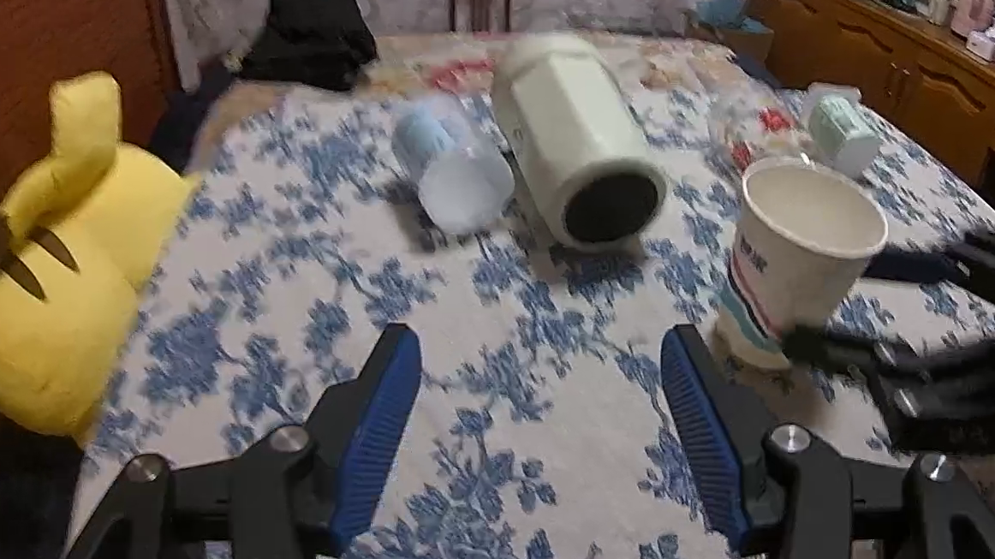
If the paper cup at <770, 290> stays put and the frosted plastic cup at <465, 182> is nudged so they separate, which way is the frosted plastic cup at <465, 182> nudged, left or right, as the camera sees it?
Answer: Left
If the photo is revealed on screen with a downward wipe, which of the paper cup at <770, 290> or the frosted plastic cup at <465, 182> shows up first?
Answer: The frosted plastic cup
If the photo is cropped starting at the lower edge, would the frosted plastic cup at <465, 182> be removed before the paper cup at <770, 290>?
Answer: No
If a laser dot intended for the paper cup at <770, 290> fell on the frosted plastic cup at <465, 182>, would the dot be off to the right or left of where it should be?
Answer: Left
